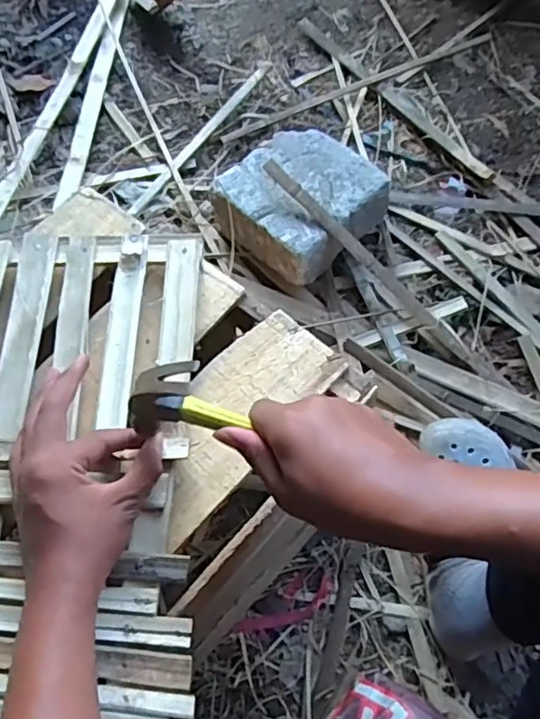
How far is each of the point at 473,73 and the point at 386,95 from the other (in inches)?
6.95

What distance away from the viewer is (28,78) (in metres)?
1.106

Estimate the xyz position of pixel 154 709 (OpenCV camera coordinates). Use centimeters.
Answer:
(-7.8, 23.7, 41.0)

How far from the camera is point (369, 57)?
112.3 centimetres

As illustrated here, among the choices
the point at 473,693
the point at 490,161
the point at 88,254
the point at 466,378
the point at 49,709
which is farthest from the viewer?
the point at 490,161

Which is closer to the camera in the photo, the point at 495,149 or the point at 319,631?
the point at 319,631

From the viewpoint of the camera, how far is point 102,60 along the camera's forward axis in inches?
43.04

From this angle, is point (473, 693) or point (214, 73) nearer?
point (473, 693)

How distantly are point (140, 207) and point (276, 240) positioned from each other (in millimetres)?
277

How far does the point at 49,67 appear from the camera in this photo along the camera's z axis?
1.110 m

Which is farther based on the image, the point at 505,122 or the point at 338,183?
the point at 505,122

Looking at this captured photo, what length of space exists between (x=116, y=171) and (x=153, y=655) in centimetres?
81.2

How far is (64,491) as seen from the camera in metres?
0.400

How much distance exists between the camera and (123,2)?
1154 mm

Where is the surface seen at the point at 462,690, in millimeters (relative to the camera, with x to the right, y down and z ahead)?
(231, 399, 748)

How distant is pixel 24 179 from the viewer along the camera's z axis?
39.04 inches

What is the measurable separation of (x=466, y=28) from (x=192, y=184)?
0.594 m

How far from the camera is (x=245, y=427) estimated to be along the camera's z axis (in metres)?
0.402

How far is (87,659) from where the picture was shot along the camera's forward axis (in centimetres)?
37.6

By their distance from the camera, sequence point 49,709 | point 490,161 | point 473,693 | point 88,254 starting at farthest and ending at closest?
point 490,161, point 473,693, point 88,254, point 49,709

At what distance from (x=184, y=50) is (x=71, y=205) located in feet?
2.246

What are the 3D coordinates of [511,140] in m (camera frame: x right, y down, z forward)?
(0.409, -0.372, 1.059)

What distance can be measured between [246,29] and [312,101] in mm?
224
